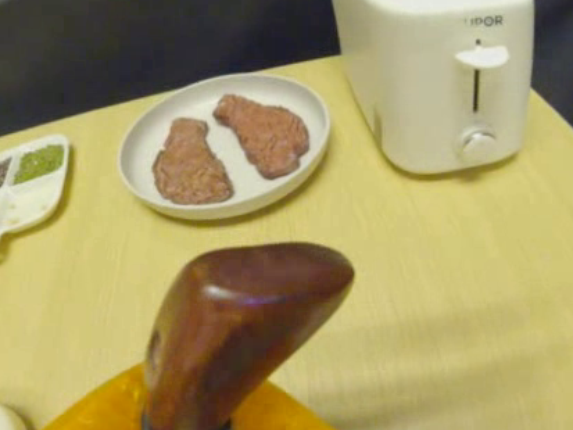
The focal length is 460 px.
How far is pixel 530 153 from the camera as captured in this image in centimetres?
34.1

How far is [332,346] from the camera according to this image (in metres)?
0.26

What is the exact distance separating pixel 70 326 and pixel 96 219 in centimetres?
12.5

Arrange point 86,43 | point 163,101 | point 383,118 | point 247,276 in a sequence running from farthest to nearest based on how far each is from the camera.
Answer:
point 86,43, point 163,101, point 383,118, point 247,276

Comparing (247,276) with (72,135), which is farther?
(72,135)

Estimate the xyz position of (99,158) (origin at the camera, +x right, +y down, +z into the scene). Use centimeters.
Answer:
(-20.2, -6.9, 44.9)

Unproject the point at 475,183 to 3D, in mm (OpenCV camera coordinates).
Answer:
(152, -25, 332)

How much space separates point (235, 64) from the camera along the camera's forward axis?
0.61m

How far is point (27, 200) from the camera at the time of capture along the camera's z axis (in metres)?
0.40

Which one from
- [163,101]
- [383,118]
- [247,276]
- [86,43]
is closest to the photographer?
[247,276]

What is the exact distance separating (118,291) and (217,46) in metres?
0.43

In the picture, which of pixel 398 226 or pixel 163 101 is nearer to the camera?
pixel 398 226

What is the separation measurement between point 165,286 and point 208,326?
0.839ft

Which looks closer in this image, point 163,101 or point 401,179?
point 401,179

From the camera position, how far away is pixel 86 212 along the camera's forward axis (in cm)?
38.8

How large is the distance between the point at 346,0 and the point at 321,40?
0.960ft

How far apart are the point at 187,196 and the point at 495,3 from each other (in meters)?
0.29

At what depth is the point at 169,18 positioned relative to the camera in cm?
54.1

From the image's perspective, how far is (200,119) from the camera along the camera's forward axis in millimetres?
443

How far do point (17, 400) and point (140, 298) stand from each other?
0.424 feet

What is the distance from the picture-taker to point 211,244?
0.34m

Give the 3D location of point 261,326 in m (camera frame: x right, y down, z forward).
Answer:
(-0.004, 0.022, 0.076)

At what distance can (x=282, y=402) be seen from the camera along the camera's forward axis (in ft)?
0.39
